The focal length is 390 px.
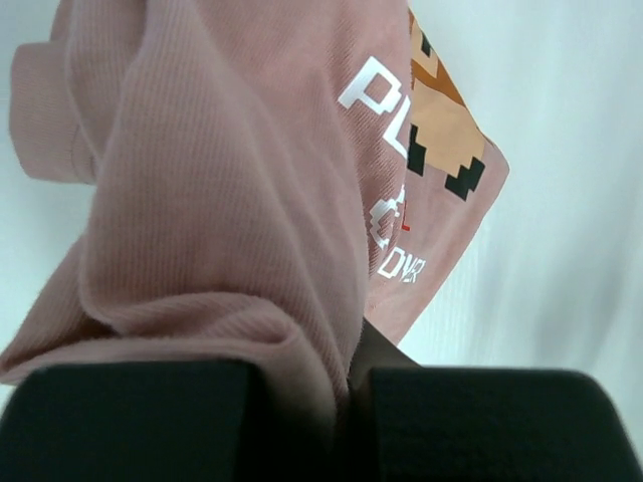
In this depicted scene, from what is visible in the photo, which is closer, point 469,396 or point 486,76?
point 469,396

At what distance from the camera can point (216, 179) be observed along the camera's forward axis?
0.232 ft

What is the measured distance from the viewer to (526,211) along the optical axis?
282 mm

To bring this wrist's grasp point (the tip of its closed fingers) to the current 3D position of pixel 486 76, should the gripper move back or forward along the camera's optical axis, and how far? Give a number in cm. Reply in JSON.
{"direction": "forward", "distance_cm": 9.4}

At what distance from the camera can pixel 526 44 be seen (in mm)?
244

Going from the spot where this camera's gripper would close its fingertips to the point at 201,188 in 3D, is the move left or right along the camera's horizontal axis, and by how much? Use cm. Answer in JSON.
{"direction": "left", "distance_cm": 2.0}

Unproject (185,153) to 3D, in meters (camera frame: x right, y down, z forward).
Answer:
(-0.025, -0.016, 0.070)

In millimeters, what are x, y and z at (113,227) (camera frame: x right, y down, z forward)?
(-36, -2, 66)

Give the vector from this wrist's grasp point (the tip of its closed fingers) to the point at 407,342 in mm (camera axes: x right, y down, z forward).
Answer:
(64, 57, 140)

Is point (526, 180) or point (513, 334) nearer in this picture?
point (526, 180)

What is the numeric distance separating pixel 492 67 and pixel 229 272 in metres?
0.241

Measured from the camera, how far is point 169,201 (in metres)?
0.069

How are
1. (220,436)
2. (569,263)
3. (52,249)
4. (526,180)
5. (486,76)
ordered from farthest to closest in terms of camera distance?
(569,263)
(526,180)
(486,76)
(52,249)
(220,436)

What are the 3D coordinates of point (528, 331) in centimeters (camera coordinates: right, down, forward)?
(17.0, 7.5, 32.0)

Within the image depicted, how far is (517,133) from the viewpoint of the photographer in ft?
0.857

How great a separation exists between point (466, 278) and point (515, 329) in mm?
75

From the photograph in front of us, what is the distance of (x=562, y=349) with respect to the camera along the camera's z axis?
339 millimetres

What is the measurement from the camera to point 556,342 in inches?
13.14

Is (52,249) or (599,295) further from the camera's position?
(599,295)

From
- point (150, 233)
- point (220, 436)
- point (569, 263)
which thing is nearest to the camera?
point (220, 436)

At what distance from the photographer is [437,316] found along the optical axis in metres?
0.290

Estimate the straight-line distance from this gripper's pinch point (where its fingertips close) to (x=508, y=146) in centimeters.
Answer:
18.9

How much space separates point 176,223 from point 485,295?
0.903 feet

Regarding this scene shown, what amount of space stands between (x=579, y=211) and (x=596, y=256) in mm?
48

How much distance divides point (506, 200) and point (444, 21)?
0.125 m

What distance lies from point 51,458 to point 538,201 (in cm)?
31.2

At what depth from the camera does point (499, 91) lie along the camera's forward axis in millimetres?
249
